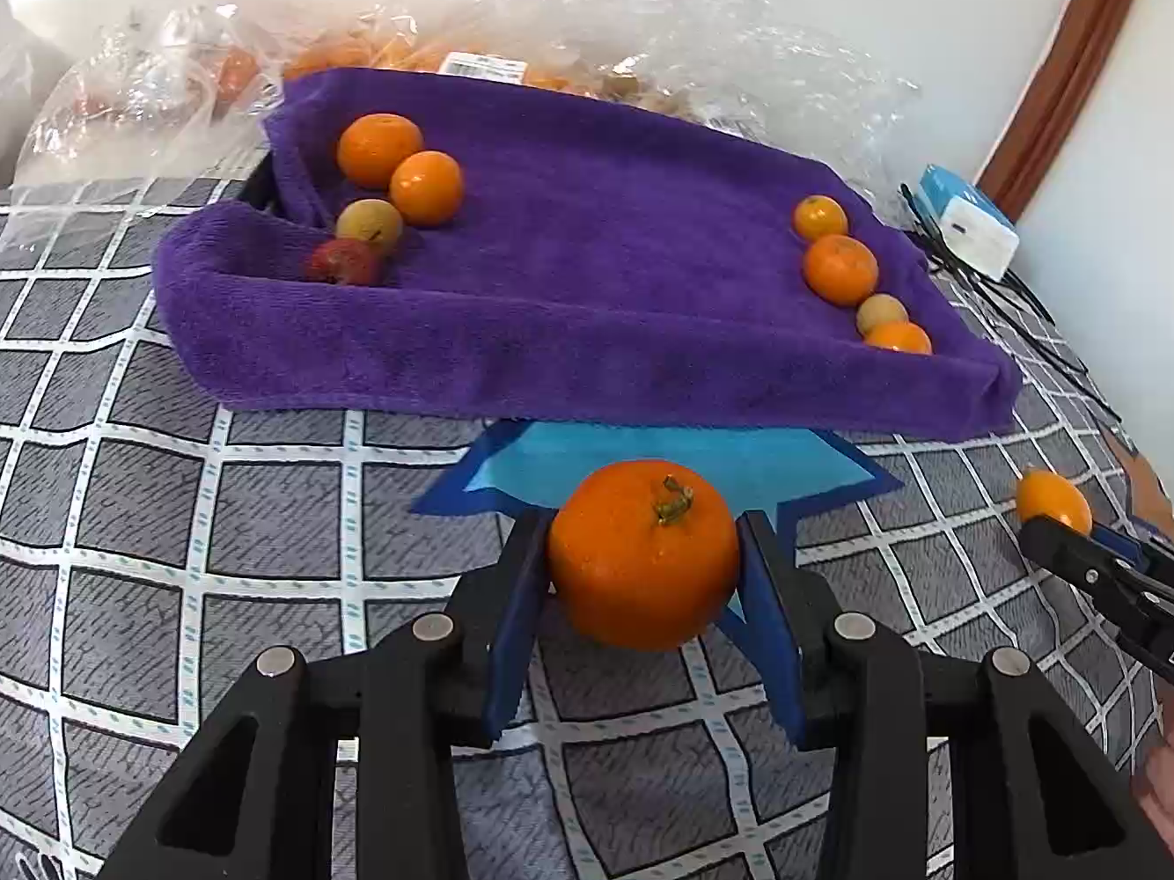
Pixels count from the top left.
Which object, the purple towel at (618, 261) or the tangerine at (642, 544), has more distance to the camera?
the purple towel
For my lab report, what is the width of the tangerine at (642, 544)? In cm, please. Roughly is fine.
4 cm
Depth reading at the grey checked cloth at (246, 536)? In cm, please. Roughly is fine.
10 cm
